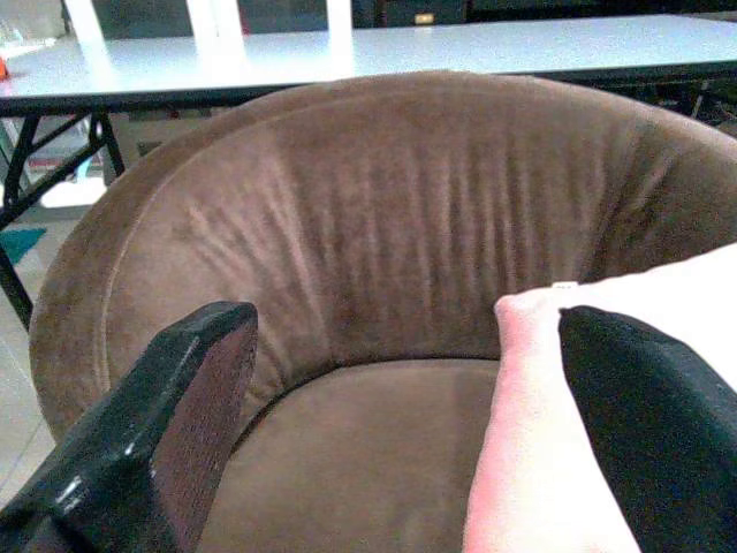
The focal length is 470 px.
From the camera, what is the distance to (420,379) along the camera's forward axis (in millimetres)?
609

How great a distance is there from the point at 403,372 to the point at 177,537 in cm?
56.5

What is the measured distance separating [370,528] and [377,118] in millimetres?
455

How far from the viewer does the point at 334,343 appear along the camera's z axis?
0.614 metres

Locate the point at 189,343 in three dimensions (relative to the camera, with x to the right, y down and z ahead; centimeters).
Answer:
(-2.9, 1.0, 7.3)

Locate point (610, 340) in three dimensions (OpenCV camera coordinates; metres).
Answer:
(0.043, 0.011, 0.084)

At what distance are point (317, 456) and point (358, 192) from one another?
30.9 centimetres

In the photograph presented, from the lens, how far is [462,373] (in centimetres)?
61.1

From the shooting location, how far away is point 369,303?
59.9cm

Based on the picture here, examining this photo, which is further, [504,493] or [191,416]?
[504,493]

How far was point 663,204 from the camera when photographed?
1.699 feet

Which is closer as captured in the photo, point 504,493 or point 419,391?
point 504,493

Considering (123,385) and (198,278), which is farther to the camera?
(198,278)

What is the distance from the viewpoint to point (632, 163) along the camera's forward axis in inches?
21.22

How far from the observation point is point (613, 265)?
1.811 feet

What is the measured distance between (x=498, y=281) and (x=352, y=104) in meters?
0.286

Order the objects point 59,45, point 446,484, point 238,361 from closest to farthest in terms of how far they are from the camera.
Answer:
point 238,361, point 446,484, point 59,45

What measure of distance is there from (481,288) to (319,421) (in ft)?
0.850

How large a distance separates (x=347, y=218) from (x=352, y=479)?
29.6 cm

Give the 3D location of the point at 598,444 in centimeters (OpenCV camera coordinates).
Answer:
(4.3, 3.2, 8.9)

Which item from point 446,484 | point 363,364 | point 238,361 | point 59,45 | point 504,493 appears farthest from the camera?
point 59,45

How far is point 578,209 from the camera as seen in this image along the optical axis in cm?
56.0

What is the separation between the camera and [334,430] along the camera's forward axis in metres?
0.548
